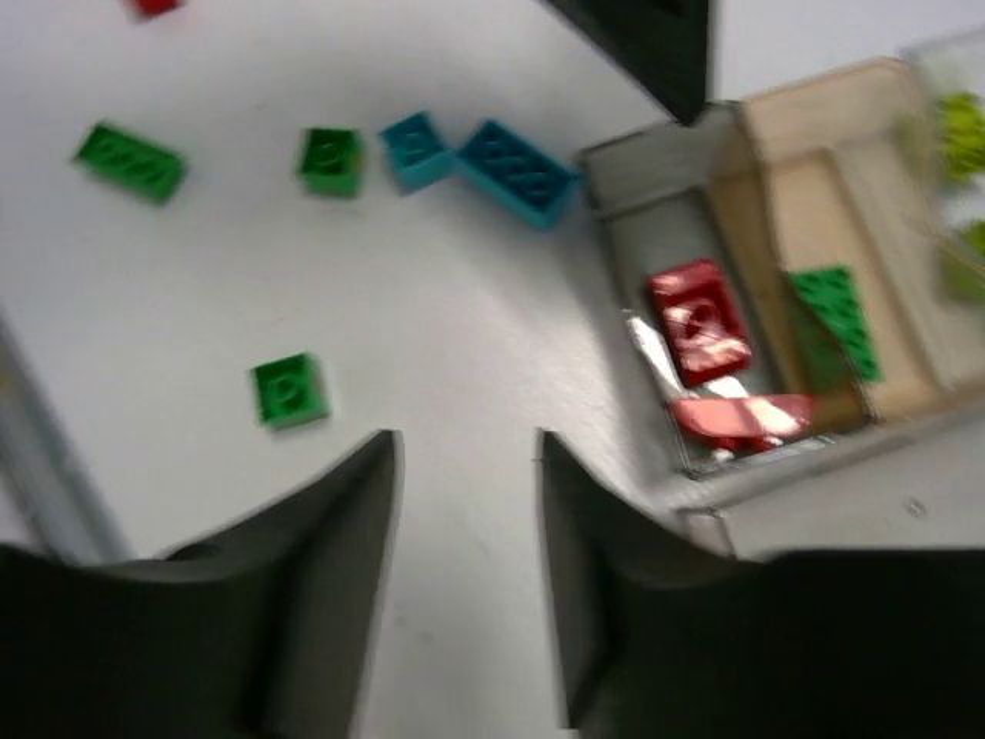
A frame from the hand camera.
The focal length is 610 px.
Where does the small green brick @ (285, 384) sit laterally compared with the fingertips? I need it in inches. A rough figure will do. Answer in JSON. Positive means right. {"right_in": -4}
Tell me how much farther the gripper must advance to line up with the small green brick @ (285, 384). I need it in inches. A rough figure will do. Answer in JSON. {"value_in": 5}
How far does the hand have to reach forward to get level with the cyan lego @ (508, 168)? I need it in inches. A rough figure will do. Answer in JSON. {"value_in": 9}
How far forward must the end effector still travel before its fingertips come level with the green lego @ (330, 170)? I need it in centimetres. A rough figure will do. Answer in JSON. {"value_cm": 23}
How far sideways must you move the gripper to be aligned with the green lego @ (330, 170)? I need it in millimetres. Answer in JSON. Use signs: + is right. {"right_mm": -89}
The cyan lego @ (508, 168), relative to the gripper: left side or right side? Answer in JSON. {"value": "right"}
